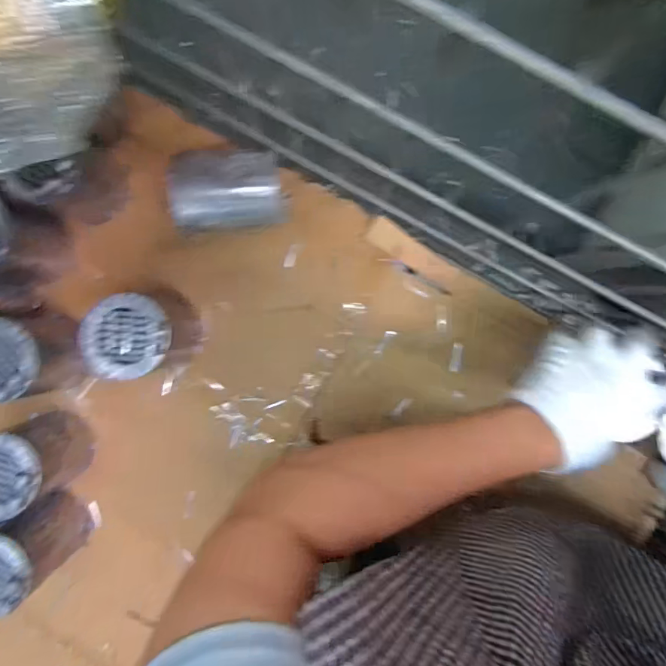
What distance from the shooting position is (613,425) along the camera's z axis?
0.375 meters

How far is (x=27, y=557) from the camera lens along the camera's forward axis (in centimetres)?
46.7

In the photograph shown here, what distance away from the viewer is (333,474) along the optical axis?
0.317 metres

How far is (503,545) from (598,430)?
0.411 feet

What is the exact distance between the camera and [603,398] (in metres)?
0.371

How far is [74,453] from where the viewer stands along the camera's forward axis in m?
0.540

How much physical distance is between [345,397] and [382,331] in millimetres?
95

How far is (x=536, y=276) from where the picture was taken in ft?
1.501

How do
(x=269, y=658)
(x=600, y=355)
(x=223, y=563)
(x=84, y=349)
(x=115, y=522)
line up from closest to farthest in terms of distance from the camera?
(x=269, y=658) → (x=223, y=563) → (x=600, y=355) → (x=84, y=349) → (x=115, y=522)

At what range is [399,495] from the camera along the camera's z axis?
32.7 cm

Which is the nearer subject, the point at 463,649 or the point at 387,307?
the point at 463,649

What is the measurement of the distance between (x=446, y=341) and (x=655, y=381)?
8.58 inches

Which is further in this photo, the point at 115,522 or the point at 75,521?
the point at 115,522

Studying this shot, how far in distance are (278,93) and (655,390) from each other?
15.41 inches

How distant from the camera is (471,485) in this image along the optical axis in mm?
350

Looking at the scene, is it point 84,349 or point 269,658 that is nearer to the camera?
point 269,658

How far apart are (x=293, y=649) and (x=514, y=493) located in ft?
1.389

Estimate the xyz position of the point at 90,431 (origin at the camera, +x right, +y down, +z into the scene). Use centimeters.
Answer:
(-31.0, 12.5, 56.5)

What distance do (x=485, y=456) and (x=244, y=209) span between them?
0.354m

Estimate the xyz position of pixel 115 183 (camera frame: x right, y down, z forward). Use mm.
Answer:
(-278, -192, 552)

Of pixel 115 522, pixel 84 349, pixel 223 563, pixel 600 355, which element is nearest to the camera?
pixel 223 563

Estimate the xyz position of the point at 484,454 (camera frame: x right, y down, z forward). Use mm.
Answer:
(126, 101, 385)

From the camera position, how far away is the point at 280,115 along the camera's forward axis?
0.369 meters
